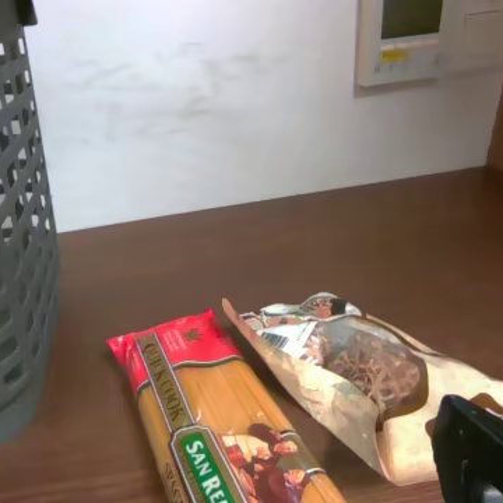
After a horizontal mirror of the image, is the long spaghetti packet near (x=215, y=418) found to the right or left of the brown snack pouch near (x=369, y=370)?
right
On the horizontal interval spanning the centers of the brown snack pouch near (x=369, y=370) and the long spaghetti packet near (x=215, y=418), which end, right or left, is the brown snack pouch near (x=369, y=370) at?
right
